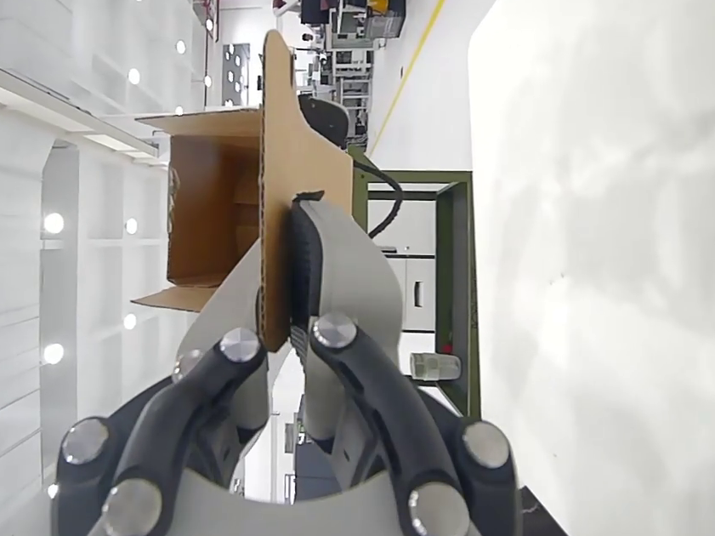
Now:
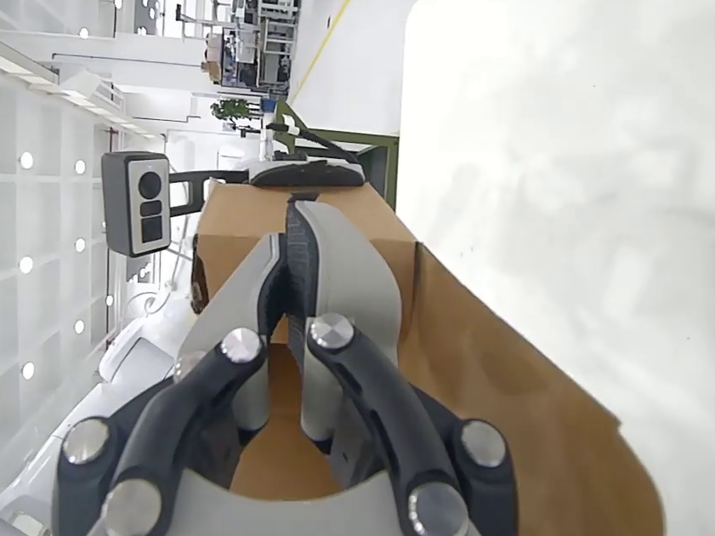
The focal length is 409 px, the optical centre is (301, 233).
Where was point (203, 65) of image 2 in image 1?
hidden
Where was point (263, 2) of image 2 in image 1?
[337, 63]
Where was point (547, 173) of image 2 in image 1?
[636, 174]
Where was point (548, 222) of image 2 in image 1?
[645, 230]
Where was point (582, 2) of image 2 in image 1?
out of view
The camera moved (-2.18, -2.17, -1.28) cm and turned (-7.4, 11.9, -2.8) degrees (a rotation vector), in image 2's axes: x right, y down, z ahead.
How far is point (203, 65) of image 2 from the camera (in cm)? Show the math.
Same point in image 1: hidden, so can't triangulate
Depth by eye ~ 465.0 cm
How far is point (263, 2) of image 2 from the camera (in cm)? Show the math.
Same point in image 1: (337, 63)
Lens distortion: small
Corrected for the turn = (337, 63) rotated by (7.4, -11.9, 2.8) degrees = (261, -3)
Parallax in y = -3 - 2 = -5 px, too small to triangulate
Depth by eye ~ 475.0 cm
